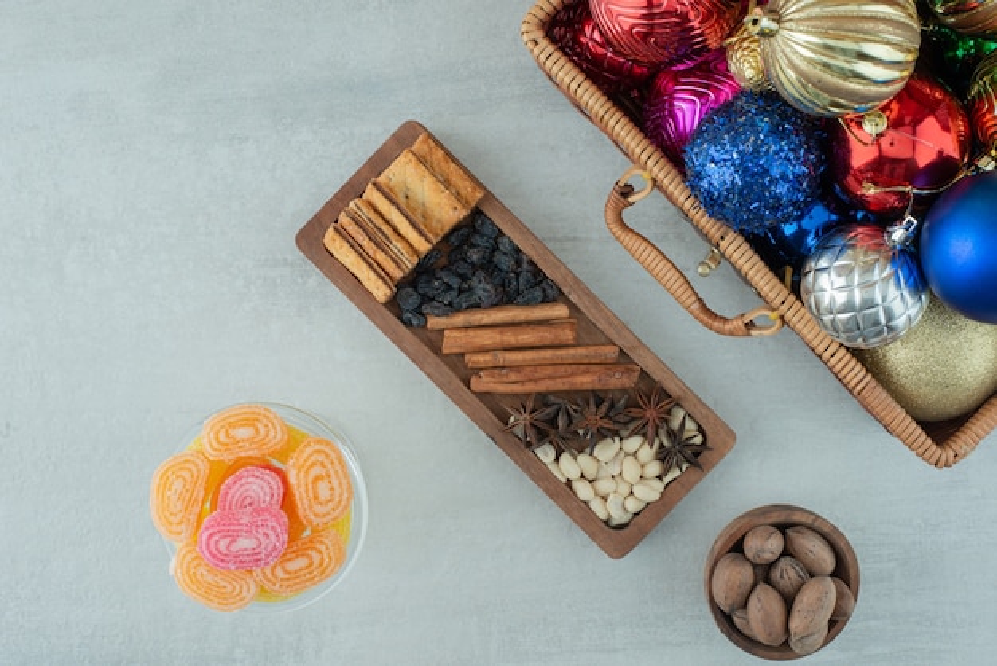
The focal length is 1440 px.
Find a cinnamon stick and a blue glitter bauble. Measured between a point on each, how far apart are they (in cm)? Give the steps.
Cinnamon stick: pixel (555, 378), depth ≈ 79.3 cm
Blue glitter bauble: pixel (755, 161), depth ≈ 65.4 cm
Difference in the image plane ≈ 13.4 cm
Depth difference = 79.3 - 65.4 = 13.9 cm
Total distance = √(difference in the image plane² + depth difference²) = √(13.4² + 13.9²) = 19.3 cm
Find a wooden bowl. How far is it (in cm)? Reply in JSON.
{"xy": [779, 521], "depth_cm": 75.6}
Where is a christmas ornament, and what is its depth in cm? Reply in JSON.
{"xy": [900, 148], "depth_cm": 65.3}
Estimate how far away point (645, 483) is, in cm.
78.6
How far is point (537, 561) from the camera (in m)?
0.810
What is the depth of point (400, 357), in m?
0.807
